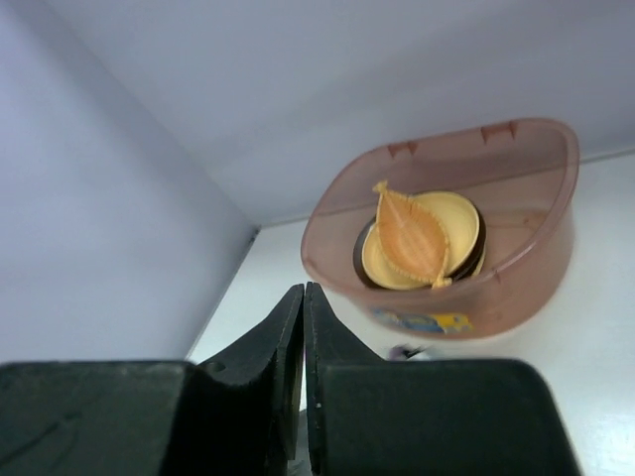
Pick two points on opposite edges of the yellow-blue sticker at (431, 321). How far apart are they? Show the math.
True span ≈ 13.7 cm
Opposite edges: (378, 319), (471, 324)
Apparent span = sqrt((471 - 378)^2 + (324 - 319)^2) = 93 px
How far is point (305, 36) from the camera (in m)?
0.680
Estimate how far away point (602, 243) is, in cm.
53.9
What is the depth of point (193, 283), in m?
1.031
